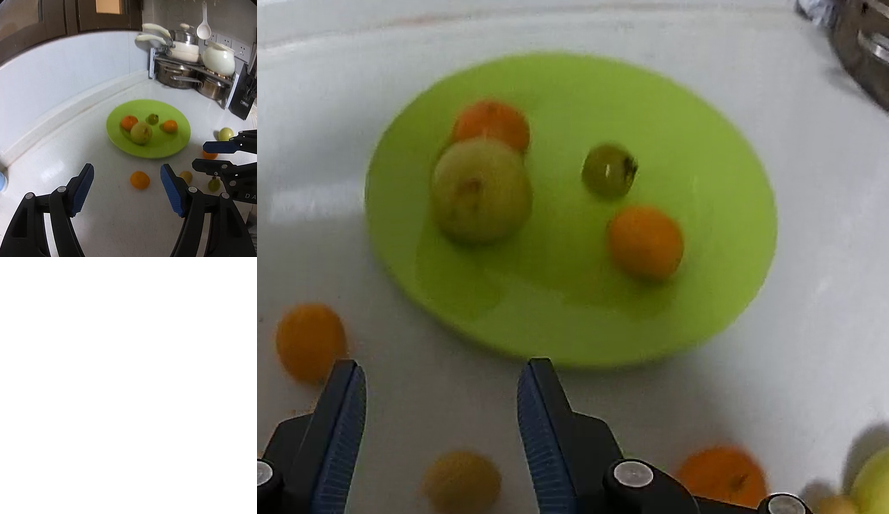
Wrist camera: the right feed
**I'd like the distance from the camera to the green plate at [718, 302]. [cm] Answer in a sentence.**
The green plate at [718, 302] has a depth from the camera of 24.0 centimeters.

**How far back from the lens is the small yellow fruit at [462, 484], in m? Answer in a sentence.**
Relative to the camera, the small yellow fruit at [462, 484] sits at a depth of 0.175 meters.

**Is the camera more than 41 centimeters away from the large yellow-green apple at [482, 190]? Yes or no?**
no

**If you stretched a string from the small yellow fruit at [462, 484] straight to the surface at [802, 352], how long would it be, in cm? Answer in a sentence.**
The surface at [802, 352] lies at a distance from the small yellow fruit at [462, 484] of about 17.5 centimeters.

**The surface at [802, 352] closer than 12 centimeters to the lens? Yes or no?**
no

